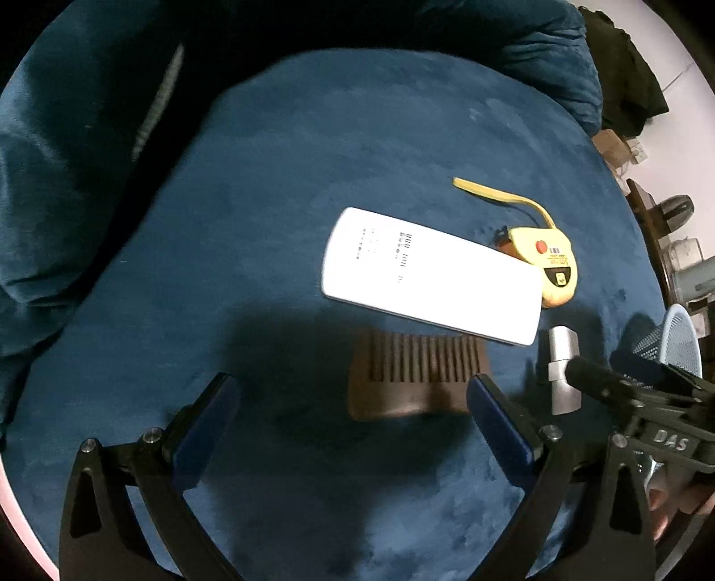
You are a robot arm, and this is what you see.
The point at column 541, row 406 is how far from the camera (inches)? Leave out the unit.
6.4
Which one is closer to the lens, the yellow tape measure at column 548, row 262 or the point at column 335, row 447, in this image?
point at column 335, row 447
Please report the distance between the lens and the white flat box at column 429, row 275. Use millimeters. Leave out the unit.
155
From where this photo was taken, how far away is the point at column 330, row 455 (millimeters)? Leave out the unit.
132
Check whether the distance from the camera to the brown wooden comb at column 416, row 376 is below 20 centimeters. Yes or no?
yes
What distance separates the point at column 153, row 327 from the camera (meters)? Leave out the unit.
0.132
